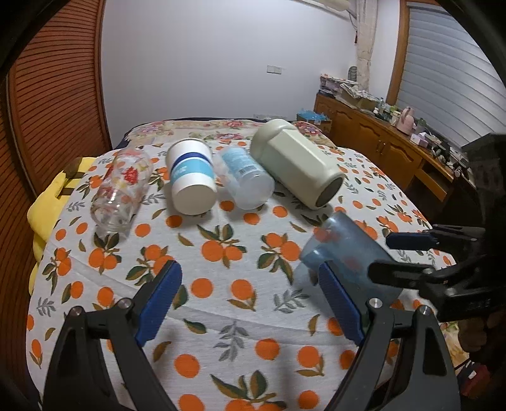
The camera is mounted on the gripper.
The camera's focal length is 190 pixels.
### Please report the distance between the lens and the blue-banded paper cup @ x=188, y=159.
0.220 m, roughly.

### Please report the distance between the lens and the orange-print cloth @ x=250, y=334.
0.140 m, roughly.

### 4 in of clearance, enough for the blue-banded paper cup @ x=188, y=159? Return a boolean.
true

